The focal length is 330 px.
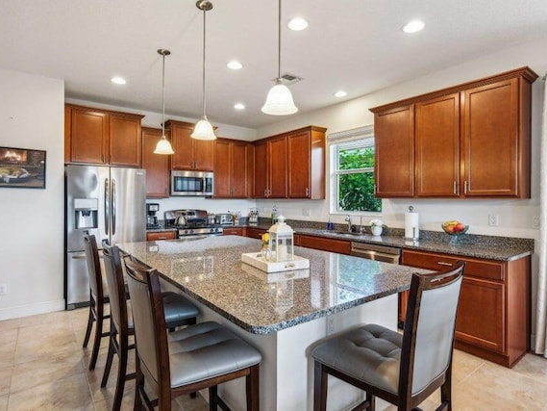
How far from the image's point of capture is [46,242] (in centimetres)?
378

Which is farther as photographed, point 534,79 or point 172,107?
point 172,107

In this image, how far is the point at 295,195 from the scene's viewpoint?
503 cm

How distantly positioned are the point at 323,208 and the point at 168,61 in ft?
9.48

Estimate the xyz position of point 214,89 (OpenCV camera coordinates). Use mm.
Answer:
(-729, -1446, 4126)

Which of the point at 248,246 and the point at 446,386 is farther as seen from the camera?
the point at 248,246

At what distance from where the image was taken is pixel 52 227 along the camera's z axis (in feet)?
12.5

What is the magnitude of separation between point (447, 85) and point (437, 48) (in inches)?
23.2

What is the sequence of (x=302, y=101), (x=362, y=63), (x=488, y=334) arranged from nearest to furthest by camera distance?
(x=488, y=334)
(x=362, y=63)
(x=302, y=101)

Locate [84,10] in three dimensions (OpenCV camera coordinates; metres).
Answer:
(-1.39, -1.43, 2.43)

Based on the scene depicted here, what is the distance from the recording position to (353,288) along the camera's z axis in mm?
1589

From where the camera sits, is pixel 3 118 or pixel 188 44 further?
pixel 3 118

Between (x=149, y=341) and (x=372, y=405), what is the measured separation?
47.0 inches

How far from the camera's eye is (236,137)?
616 cm

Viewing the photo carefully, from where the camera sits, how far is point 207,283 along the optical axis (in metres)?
1.66

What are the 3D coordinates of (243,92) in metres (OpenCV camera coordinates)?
(-0.38, -1.45, 4.27)

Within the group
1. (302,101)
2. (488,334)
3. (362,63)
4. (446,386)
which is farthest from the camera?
(302,101)

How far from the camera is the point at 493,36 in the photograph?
2794mm

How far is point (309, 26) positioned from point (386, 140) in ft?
5.34

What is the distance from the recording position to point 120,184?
4.17 meters

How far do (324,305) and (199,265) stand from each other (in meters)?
1.03

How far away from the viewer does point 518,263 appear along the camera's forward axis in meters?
2.73

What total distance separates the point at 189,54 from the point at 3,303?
3289 mm
